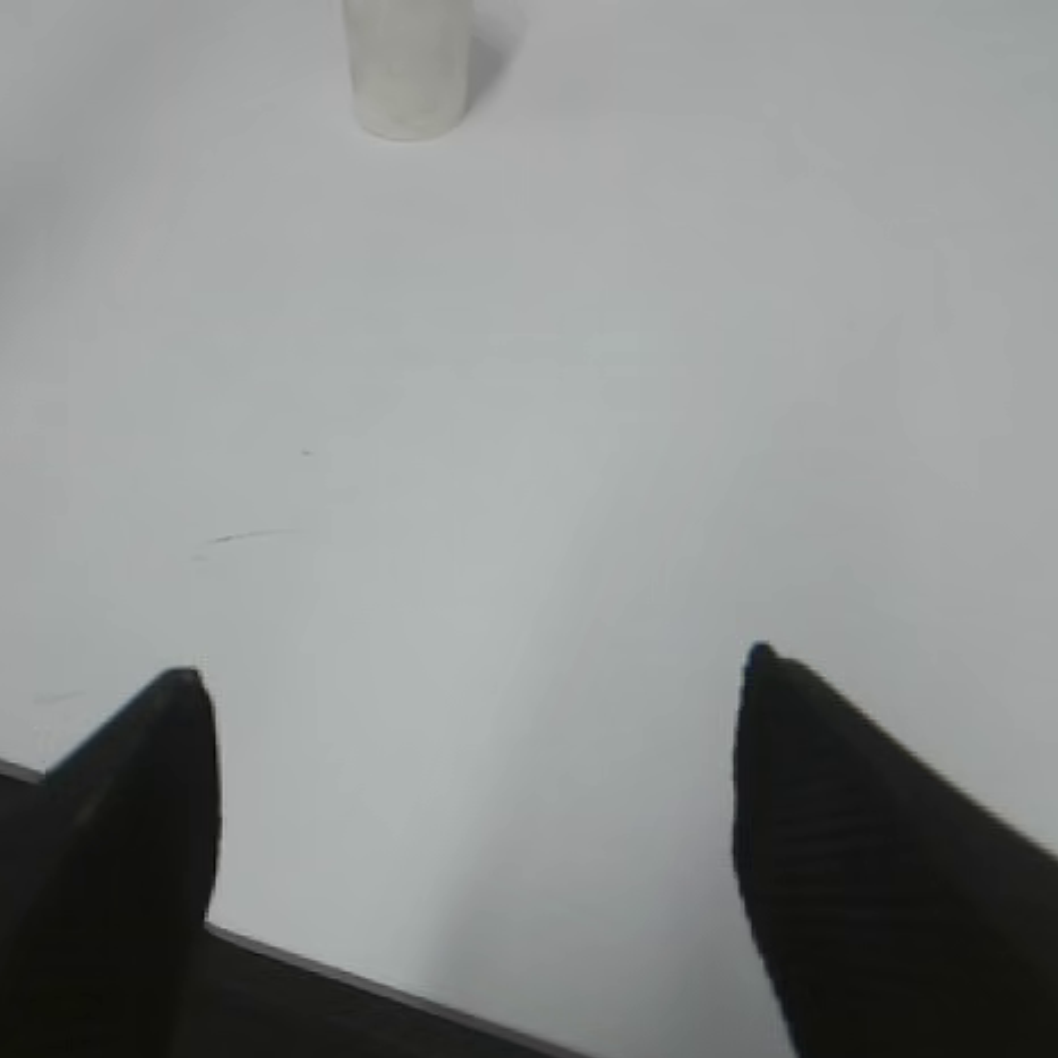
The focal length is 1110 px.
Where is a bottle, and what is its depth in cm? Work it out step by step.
Pixel: (407, 44)
Edges: (353, 70), (466, 70)
Size in the image = 466 - 353 = 113 px
Actual size ≈ 5.1 cm
Depth = focal length × actual size / size in the image = 1110 × 5.1 / 113 = 50.1 cm
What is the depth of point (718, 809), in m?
0.34
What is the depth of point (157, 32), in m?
0.56
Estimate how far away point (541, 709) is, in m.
0.36
